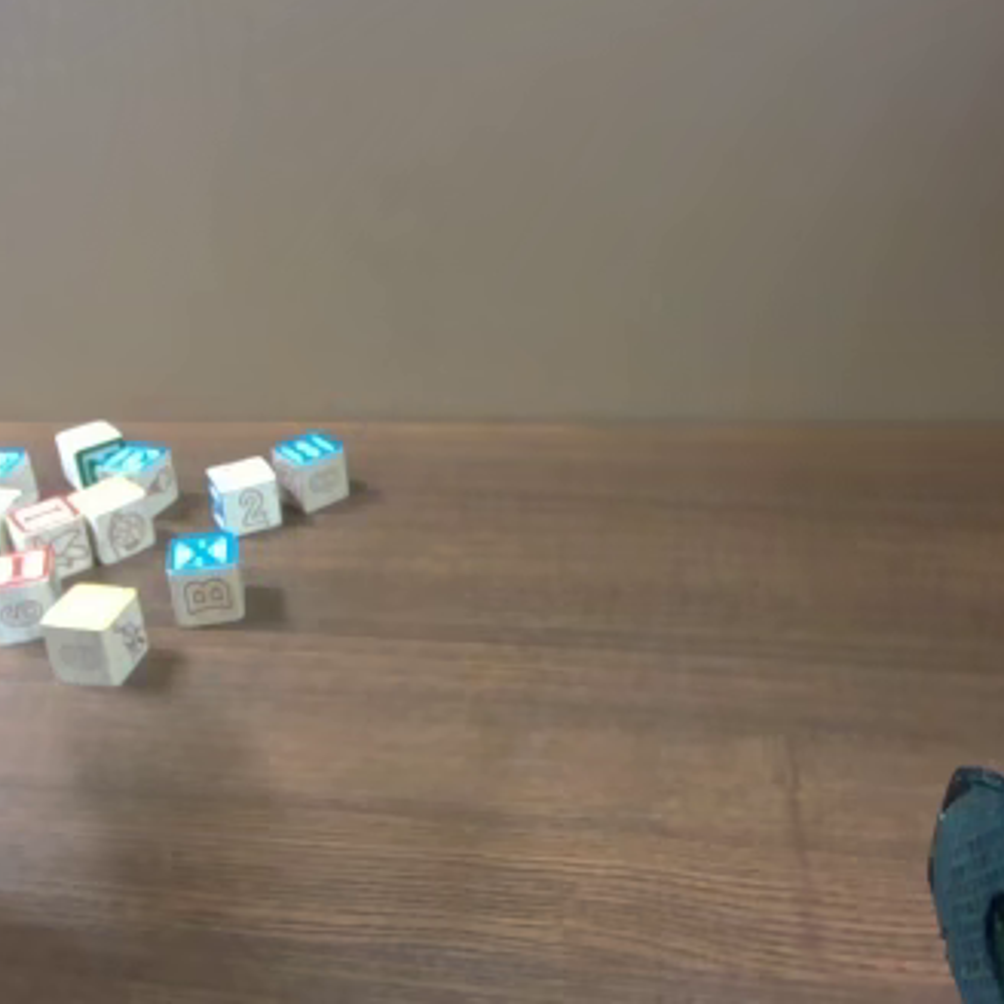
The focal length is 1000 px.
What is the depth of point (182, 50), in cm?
55.9
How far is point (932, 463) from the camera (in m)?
0.546
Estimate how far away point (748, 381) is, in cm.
60.2
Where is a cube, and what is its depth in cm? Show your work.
Position in the image: (93, 622)
Edges: (44, 635), (145, 635)
Span in pixels = 145 - 44 = 101 px
Real span ≈ 4.0 cm
Distance from the camera = focal length × real span / span in pixels = 1000 × 4.0 / 101 = 39.6 cm
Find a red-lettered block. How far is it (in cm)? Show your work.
Position in the image: (19, 573)
Edges: (12, 556), (28, 640)
Span in pixels = √((28 - 12)² + (640 - 556)²) = 86 px
Real span ≈ 3.8 cm
Distance from the camera = focal length × real span / span in pixels = 1000 × 3.8 / 86 = 44.2 cm
